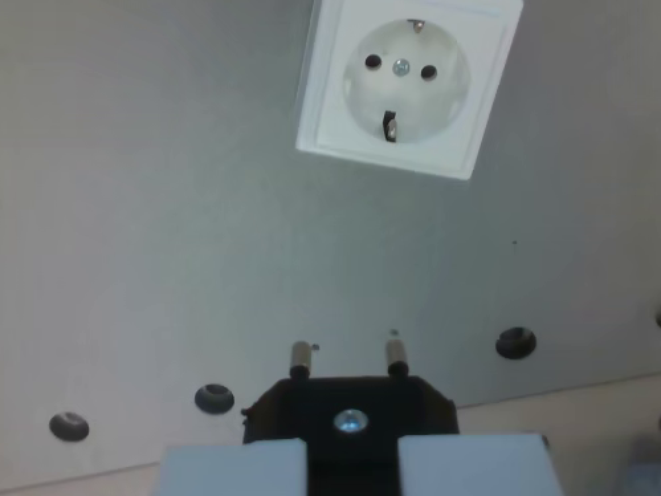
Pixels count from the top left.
distance from the spot at pixel column 349, row 338 to the spot at pixel column 76, row 494? Report lengths in cm. The spot at pixel column 349, row 338 and the spot at pixel column 76, row 494 sit about 16.3 centimeters from each other.
Let me know the depth of the spot at pixel column 103, row 122. Report lengths in cm. The range from the camera to the spot at pixel column 103, row 122 is 31.0 centimeters.
Depth estimate for the spot at pixel column 212, row 314, please. Report lengths in cm. Judging by eye, the spot at pixel column 212, row 314 is 35.0 centimeters from the camera.
Tell me which of the spot at pixel column 404, row 231 and the spot at pixel column 141, row 450 is more distant from the lens. Of the spot at pixel column 404, row 231 and the spot at pixel column 141, row 450, the one sitting further away is the spot at pixel column 141, row 450.
